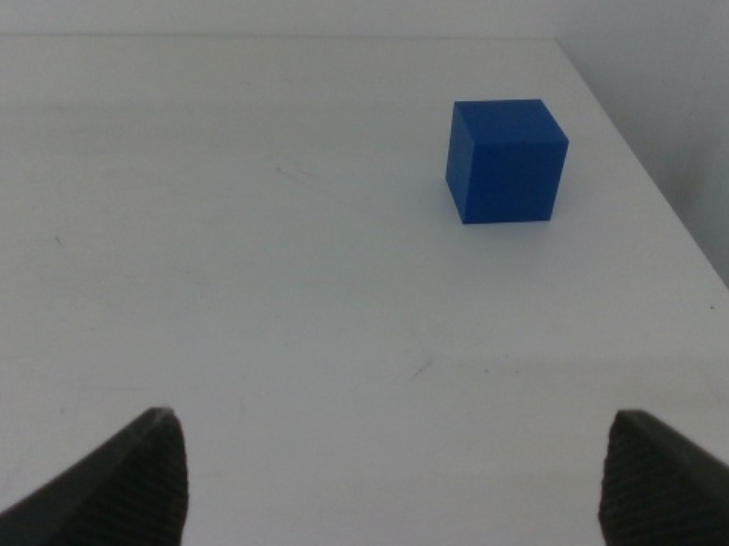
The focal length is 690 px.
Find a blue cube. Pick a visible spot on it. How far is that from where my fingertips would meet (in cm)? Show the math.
Where the fingertips would meet: pixel (394, 460), depth ≈ 11.9 cm
Blue cube: pixel (507, 152), depth ≈ 35.5 cm
Forward = object depth - fingertip depth = 35.5 - 11.9 = 23.6 cm
Right of the fingertips ≈ 7.2 cm
Down from the fingertips ≈ -9.4 cm
Distance = √(forward² + right² + down²) = √(23.6² + 7.2² + (-9.4)²) = 26.4 cm
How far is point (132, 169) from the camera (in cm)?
42.6
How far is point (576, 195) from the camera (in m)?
0.41
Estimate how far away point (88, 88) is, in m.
0.51
